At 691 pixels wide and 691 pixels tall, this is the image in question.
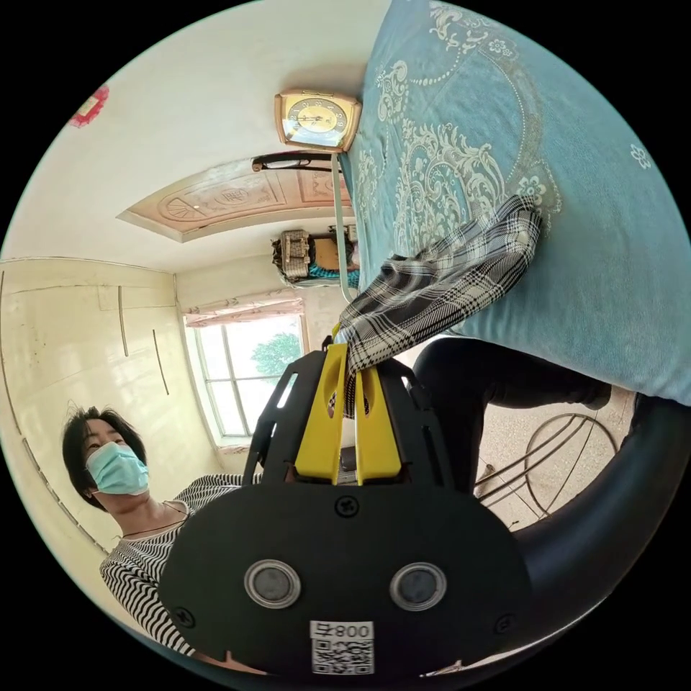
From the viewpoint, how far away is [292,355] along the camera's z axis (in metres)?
3.210

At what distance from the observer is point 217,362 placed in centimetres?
318.4

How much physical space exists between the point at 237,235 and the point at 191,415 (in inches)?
122.11

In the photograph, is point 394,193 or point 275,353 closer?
point 394,193

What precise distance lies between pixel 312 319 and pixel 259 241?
133.3 centimetres

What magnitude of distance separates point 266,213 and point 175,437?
11.231ft

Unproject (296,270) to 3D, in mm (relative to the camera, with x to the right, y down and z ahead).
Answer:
(-580, -894, 2108)

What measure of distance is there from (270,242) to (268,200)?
0.895 metres

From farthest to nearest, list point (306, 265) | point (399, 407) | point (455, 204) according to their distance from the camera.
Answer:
point (306, 265)
point (455, 204)
point (399, 407)

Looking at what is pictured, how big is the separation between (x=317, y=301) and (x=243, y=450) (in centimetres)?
306.9

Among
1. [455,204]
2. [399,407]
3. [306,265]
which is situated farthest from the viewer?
[306,265]

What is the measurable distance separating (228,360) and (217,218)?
2369 millimetres

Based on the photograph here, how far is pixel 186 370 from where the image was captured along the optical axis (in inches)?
115.56

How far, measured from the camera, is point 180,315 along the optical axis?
2718 millimetres

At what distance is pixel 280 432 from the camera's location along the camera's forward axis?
6.9cm

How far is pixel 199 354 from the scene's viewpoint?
310.6cm

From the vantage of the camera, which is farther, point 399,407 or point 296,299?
point 296,299

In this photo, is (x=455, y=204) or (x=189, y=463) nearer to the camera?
(x=455, y=204)

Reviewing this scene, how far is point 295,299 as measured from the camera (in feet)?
9.153

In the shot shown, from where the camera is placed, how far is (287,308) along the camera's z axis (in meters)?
2.833

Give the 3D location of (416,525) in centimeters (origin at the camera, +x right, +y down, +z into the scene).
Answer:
(1.7, 4.5, 3.9)

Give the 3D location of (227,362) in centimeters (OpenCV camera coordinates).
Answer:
(-212.1, 20.3, 317.5)

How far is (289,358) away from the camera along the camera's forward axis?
3.212m
